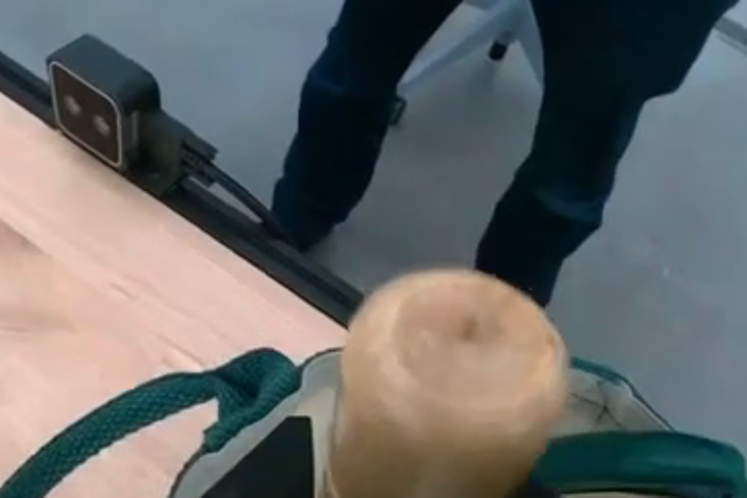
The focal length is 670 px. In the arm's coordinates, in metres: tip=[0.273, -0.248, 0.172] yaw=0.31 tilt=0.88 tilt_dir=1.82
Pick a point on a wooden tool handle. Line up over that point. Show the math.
Wooden tool handle: at (433, 443)
Where the gripper would land: (365, 453)
Offset right in the image ≈ -0.004 m
Offset up in the image ≈ -0.018 m
Image right, in the arm's axes = (cos(yaw), sin(yaw)) = (cos(0.31), sin(0.31)) = (0.952, 0.305)
Image up, in the arm's axes = (-sin(yaw), cos(yaw)) = (-0.305, 0.952)
Move = offset right * image right + offset up * image up = -0.004 * (0.952, 0.305) + (-0.018) * (-0.305, 0.952) = (0.002, -0.018) m
Target = tip + move = (0.273, -0.248) + (0.002, -0.018) = (0.275, -0.266) m
Distance to move = sqrt(0.002^2 + (-0.018)^2) = 0.018 m
Lined up before moving (within 0.02 m)? 0.018 < 0.02, so yes
